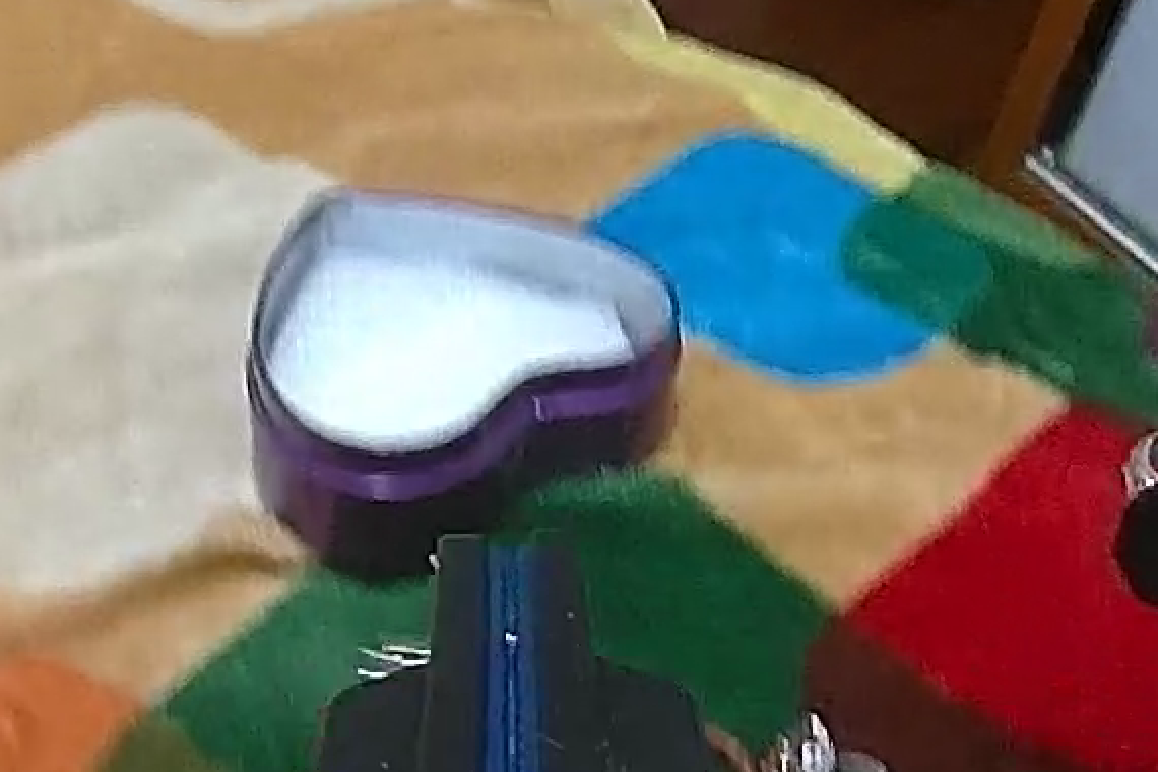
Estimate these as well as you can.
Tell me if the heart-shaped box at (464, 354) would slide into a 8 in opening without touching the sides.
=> Yep.
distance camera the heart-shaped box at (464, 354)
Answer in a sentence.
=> It's 11.2 in away.
